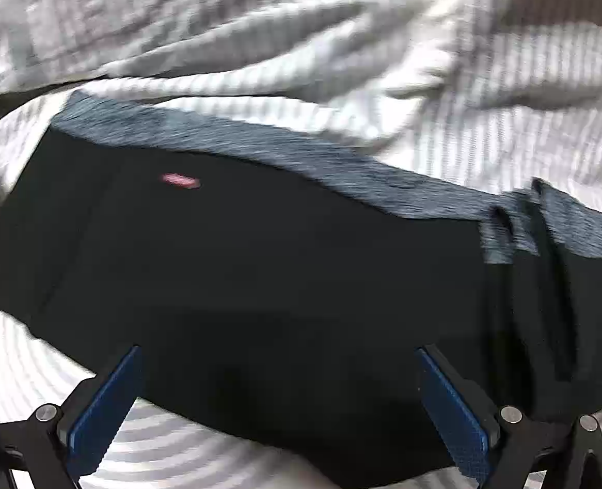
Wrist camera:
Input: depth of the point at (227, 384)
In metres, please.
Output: 0.149 metres
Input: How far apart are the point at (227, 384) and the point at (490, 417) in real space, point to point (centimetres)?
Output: 12.6 centimetres
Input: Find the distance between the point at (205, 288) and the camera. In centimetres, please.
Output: 16.5 centimetres
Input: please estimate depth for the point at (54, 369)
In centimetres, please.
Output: 14.2 centimetres
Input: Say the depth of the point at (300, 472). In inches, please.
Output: 5.6 inches
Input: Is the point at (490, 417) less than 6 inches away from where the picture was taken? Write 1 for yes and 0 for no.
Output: 1
